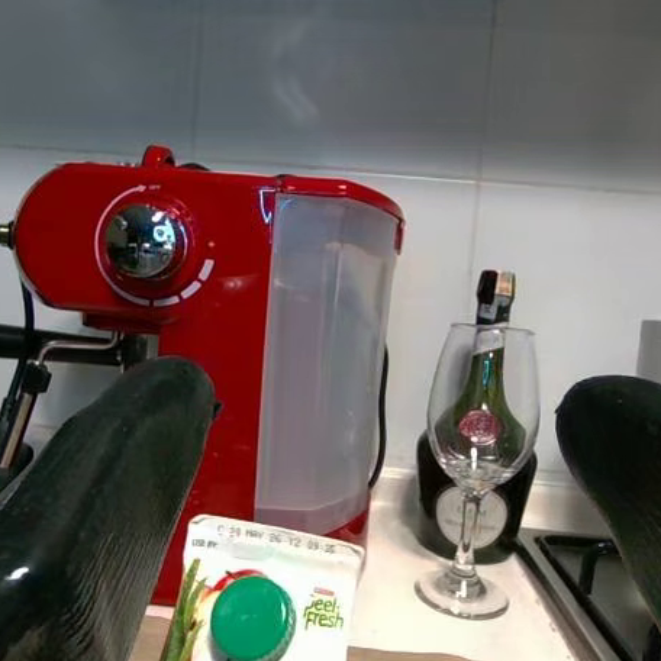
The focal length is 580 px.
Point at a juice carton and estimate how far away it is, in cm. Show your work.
Pixel: (260, 625)
Opposite edges: (177, 604), (347, 632)
Size in pixels = √((347 − 177)² + (632 − 604)²) = 172 px
Physical size ≈ 6.3 cm
Distance from the camera = focal length × physical size / size in pixels = 580 × 6.3 / 172 = 21.2 cm
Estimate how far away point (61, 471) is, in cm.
6.3
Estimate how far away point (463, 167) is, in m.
0.573
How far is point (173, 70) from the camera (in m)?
0.574
